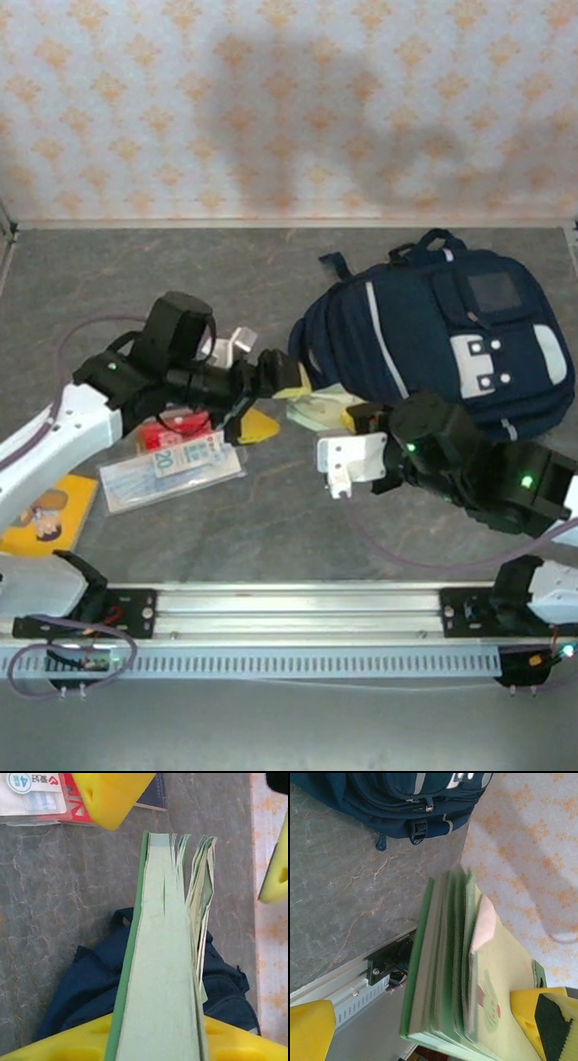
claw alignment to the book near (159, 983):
left 0 centimetres, up 3 centimetres
